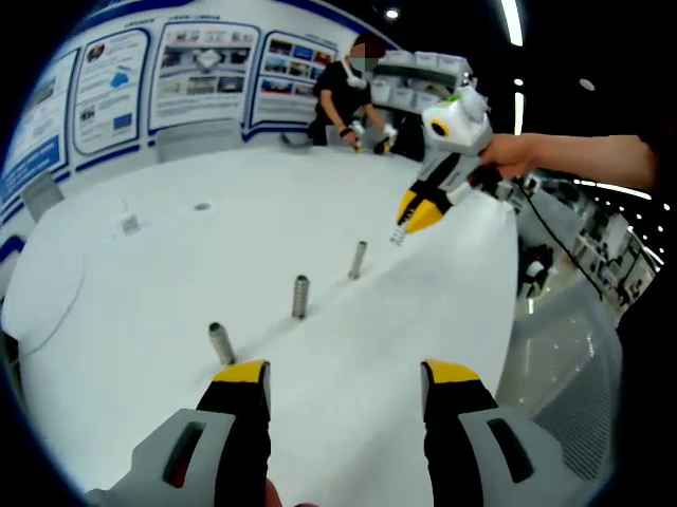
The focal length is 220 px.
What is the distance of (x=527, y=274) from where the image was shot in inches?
30.05

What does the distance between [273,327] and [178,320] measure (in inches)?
4.59

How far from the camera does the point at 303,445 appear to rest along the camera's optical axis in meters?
0.138

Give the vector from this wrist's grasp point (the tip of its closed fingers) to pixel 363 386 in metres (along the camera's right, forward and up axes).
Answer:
(0.017, 0.080, -0.067)

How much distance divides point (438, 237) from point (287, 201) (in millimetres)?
369

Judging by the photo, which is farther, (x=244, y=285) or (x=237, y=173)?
(x=237, y=173)

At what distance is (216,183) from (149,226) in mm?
258

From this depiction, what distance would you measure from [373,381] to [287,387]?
86 mm

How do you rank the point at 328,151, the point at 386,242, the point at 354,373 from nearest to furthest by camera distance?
the point at 354,373 < the point at 386,242 < the point at 328,151

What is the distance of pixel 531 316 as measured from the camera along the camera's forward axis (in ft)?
0.924

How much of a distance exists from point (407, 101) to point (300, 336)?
2.730m

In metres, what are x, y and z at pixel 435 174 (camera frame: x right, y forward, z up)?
(0.123, 0.264, 0.111)

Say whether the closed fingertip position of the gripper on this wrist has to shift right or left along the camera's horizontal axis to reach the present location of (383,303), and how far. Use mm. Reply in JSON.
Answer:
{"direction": "right", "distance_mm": 52}

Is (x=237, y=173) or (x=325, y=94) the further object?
(x=325, y=94)

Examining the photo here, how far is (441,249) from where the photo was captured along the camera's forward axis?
1.509 ft

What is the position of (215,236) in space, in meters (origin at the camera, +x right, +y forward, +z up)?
(-0.216, 0.339, 0.039)

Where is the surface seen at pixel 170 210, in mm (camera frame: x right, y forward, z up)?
(-371, 375, 104)

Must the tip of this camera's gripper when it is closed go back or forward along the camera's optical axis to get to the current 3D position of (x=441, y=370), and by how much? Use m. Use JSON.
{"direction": "back", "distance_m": 0.026}

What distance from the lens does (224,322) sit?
21.9 centimetres

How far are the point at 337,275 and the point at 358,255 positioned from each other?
4.5 centimetres

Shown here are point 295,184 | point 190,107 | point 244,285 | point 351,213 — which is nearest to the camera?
point 244,285

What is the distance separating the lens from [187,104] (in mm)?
1221

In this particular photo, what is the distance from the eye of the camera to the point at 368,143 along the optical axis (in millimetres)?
1632

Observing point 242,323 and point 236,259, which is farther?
point 236,259

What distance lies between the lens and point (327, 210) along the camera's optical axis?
496mm

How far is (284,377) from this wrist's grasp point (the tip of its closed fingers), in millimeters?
108

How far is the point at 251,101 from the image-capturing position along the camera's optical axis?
5.432 feet
